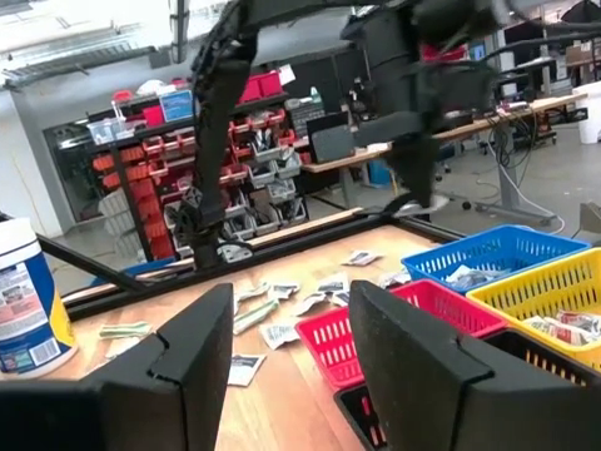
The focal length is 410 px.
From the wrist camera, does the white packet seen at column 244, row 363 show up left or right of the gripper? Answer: left
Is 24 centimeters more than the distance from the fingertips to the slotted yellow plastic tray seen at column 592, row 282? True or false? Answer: false
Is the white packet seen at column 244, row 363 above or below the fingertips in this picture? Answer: below
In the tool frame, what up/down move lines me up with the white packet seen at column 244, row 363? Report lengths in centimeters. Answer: down: 24.8 centimeters
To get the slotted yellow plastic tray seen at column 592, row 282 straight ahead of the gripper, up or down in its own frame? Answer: down
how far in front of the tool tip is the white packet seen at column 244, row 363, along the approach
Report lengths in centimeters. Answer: about 27.8 centimeters
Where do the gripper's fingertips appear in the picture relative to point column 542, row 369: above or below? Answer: above
